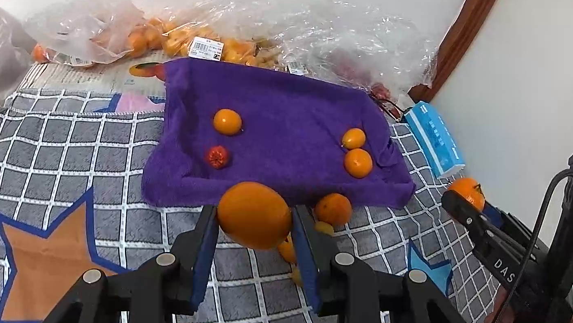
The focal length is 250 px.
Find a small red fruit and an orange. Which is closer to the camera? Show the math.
Small red fruit: at (218, 156), depth ≈ 26.5 cm
Orange: at (254, 215), depth ≈ 10.9 cm
Compare the depths: 10.9 < 26.5
Closer: orange
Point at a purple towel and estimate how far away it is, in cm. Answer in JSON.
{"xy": [295, 120], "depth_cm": 37.1}
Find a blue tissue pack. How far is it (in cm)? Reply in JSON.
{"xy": [442, 153], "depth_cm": 38.3}
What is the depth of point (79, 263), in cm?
16.7
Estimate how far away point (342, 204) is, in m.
0.250
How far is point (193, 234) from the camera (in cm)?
9.2
